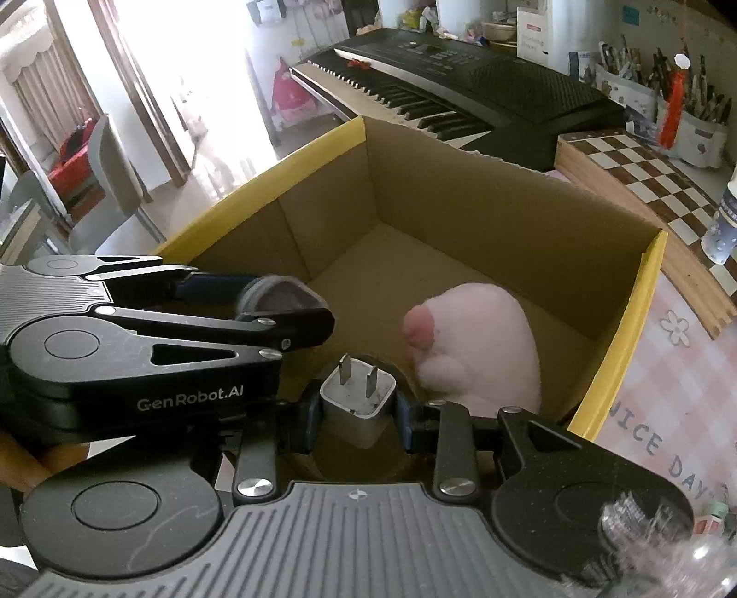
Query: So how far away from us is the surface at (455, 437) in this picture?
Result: ~7.6 centimetres
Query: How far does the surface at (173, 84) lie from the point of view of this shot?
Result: ~200.9 centimetres
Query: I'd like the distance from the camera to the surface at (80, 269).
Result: ~12.2 centimetres
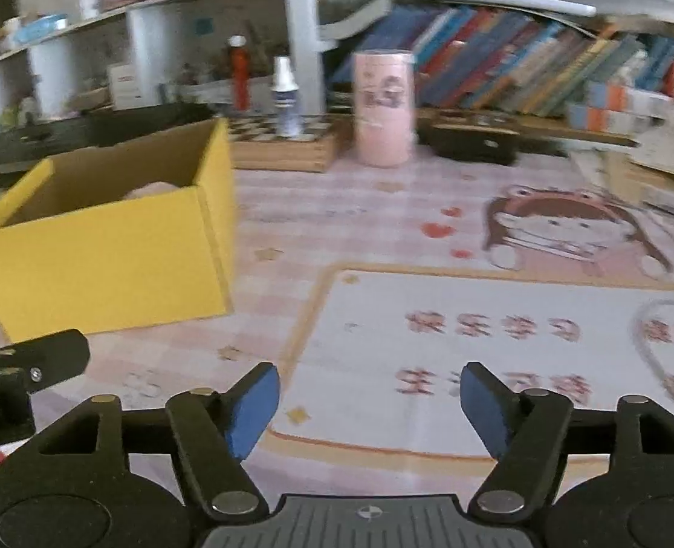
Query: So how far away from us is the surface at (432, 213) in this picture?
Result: ~49.9 centimetres
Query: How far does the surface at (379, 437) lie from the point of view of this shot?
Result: ~26.4 centimetres
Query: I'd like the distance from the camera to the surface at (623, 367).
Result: ~28.1 centimetres
